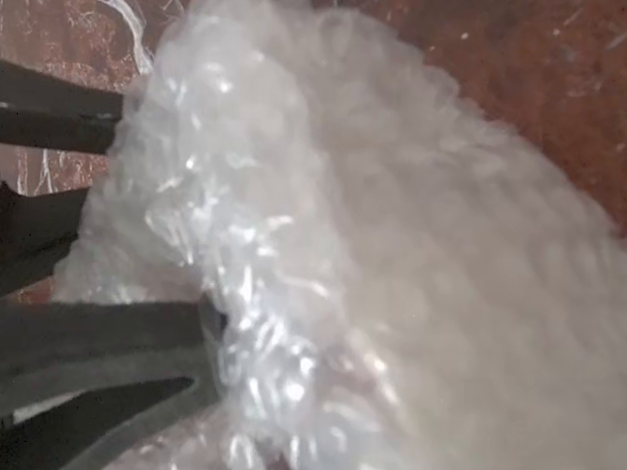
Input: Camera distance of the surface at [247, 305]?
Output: Roughly 0.080 metres.
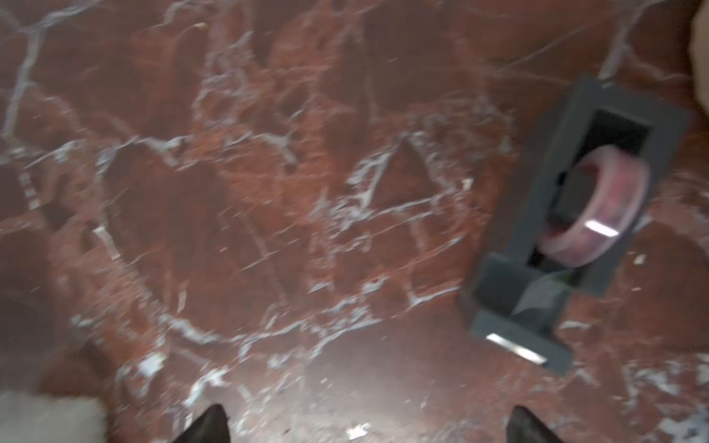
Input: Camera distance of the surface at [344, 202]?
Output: Roughly 0.209 metres.
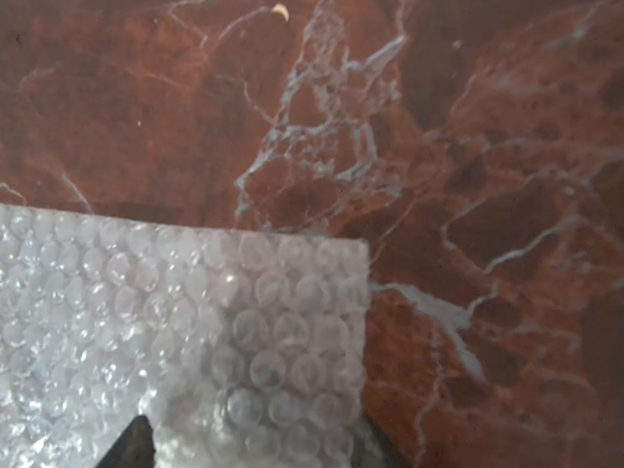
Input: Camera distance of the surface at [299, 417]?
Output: Roughly 0.102 metres.
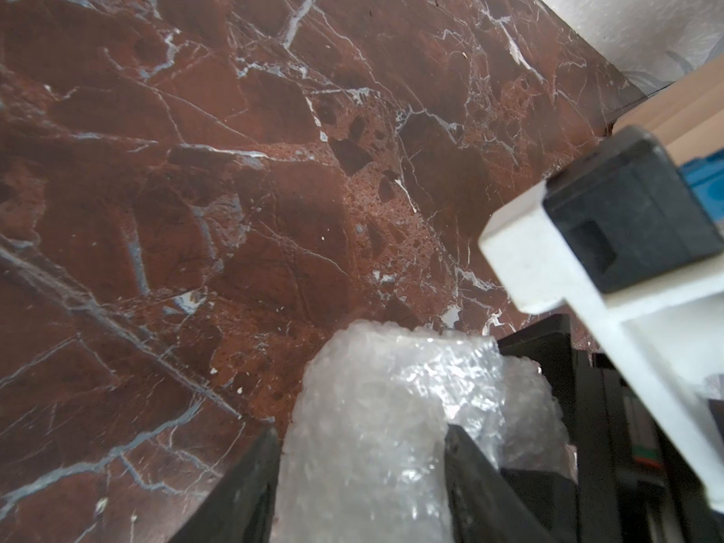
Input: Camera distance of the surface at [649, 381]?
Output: Roughly 0.080 metres.
